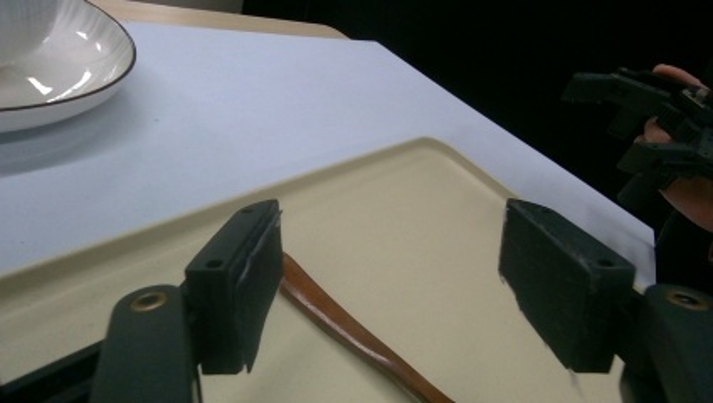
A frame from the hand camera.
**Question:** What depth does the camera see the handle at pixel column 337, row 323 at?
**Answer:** Approx. 16.8 centimeters.

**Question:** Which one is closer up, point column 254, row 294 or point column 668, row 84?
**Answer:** Point column 254, row 294.

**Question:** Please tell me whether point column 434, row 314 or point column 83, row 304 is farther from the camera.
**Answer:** Point column 434, row 314.

